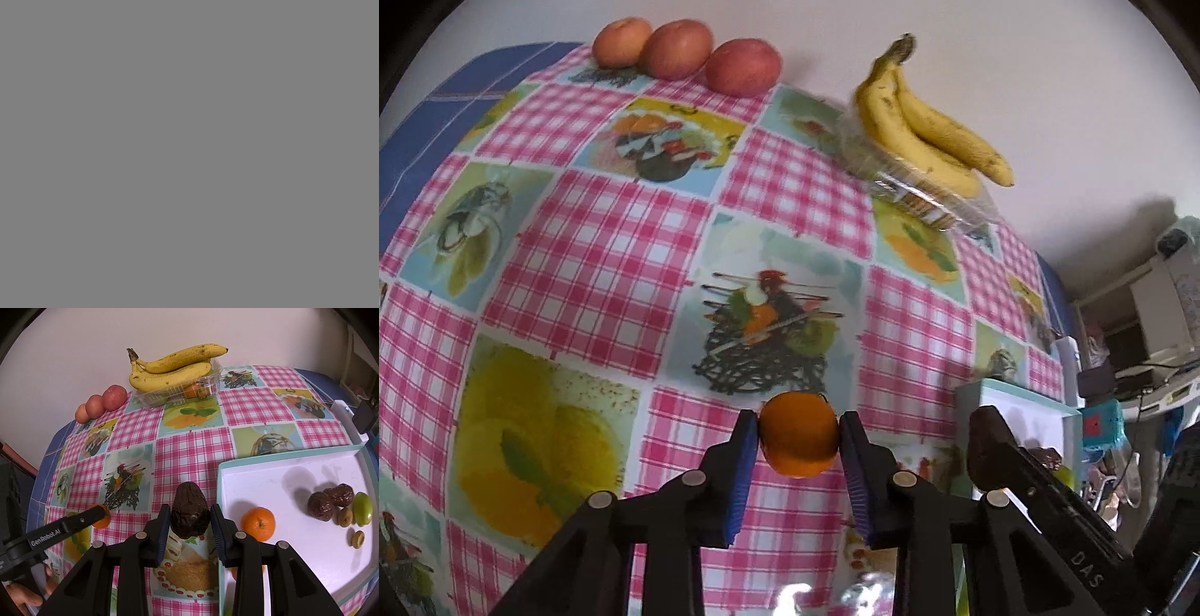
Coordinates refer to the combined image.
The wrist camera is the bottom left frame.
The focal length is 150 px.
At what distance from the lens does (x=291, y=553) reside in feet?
0.177

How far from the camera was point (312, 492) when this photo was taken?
0.138 meters

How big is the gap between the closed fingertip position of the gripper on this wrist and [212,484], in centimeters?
6.7

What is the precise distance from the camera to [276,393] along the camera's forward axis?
0.762 ft

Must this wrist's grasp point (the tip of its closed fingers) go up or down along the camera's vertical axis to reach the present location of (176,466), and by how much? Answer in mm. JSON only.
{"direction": "up", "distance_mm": 43}

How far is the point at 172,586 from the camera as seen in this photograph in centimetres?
13.8

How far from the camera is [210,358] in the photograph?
0.241m

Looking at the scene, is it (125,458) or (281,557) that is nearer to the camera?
(281,557)

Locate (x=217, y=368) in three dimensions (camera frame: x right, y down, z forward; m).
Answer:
(0.054, -0.192, 0.220)

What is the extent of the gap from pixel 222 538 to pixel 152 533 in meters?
0.041

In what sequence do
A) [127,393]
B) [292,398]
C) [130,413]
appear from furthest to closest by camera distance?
[127,393] → [130,413] → [292,398]

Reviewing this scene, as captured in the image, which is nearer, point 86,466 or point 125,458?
point 125,458

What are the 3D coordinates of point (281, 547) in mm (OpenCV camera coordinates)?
(52, 43, 61)

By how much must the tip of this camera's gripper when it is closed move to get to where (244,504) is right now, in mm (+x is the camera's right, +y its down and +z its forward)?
(65, 4, 32)

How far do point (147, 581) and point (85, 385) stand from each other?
0.573 metres

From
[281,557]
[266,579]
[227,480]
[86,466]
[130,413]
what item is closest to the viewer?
[281,557]

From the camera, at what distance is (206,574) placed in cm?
13.8

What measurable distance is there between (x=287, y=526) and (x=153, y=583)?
0.181m

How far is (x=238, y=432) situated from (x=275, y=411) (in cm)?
8.8

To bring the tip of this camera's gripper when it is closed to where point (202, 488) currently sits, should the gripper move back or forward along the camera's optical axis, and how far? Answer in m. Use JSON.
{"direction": "forward", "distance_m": 0.059}

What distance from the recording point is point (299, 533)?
4.87 inches

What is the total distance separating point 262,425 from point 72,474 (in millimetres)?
428

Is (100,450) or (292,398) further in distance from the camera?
(100,450)

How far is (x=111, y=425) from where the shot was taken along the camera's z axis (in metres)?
0.314

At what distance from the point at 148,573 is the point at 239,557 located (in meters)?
0.149

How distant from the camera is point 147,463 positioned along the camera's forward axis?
0.747 ft

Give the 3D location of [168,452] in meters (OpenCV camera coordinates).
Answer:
(-0.031, -0.028, 0.223)
